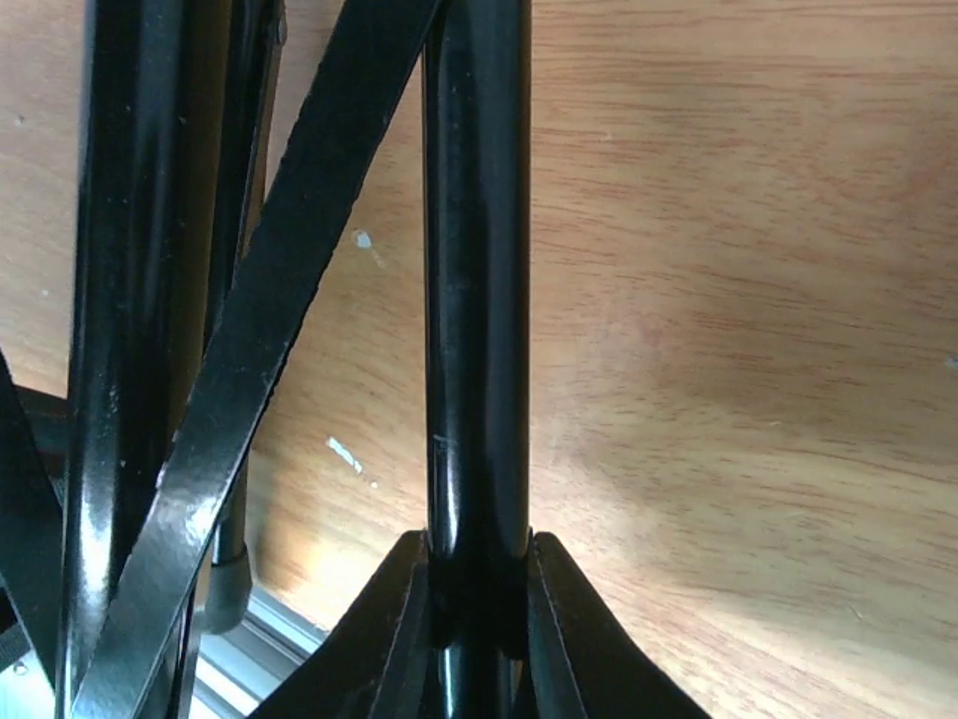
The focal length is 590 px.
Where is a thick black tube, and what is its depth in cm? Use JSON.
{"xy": [476, 48], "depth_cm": 7.2}
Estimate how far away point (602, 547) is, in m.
0.12
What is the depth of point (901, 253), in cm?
8.6
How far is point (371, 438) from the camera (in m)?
0.15
